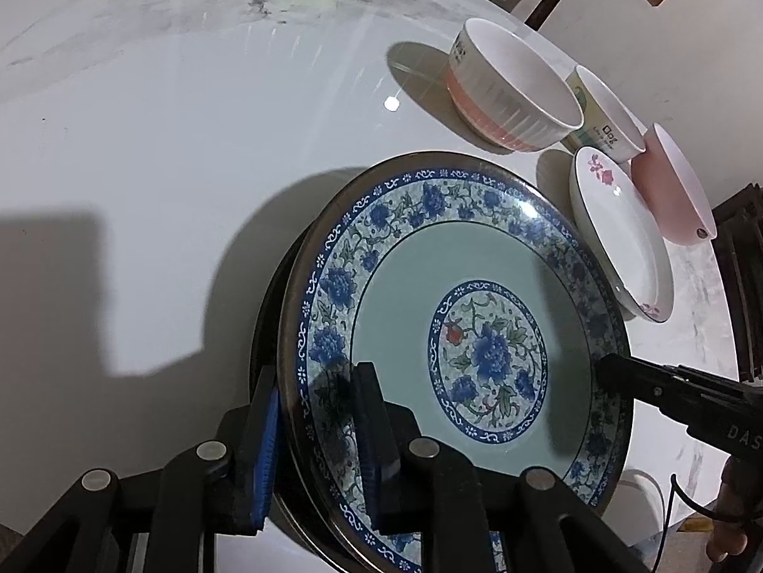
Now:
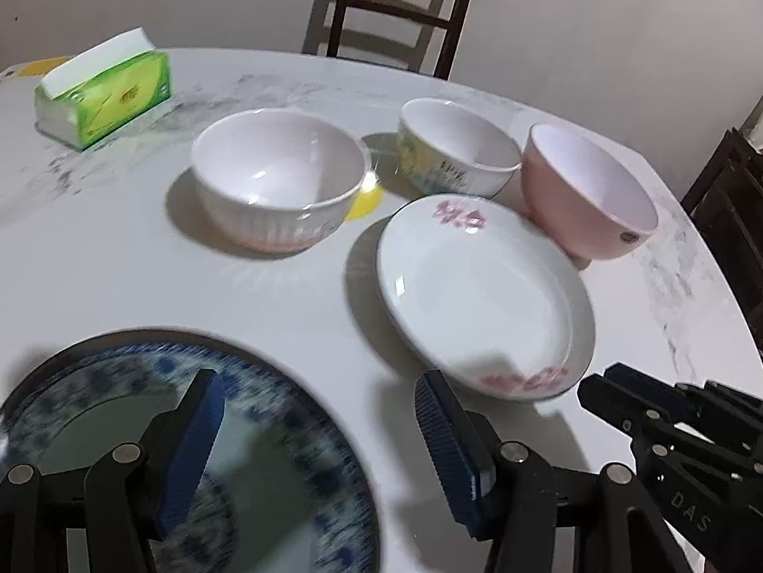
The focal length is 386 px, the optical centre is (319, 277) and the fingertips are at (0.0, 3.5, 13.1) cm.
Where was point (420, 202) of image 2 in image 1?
[586, 149]
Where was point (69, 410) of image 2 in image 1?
[401, 226]
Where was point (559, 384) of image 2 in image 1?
[656, 317]
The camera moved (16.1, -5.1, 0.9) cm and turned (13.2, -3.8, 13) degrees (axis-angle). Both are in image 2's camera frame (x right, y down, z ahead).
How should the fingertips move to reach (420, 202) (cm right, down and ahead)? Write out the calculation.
In image 1: (586, 149)
Lens distortion: too large to triangulate
Depth ≈ 27.5 cm
Right of the camera ≈ 7.4 cm
Down from the camera ≈ -5.5 cm
Offset = (right, down, depth) − fingertips = (7.4, -5.5, 27.5) − (0.0, 3.5, 13.1) = (7.4, -9.0, 14.4) cm
Is that point where the fingertips would close? no
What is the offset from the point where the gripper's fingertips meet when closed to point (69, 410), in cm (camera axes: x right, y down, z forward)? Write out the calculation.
In image 1: (401, 226)
Lens distortion: too large to triangulate
Depth ≈ 15.9 cm
Right of the camera ≈ -12.8 cm
Down from the camera ≈ 6.8 cm
Offset = (right, down, depth) − fingertips = (-12.8, 6.8, 15.9) − (0.0, 3.5, 13.1) = (-12.8, 3.3, 2.8) cm
Is that point where the fingertips would close? no
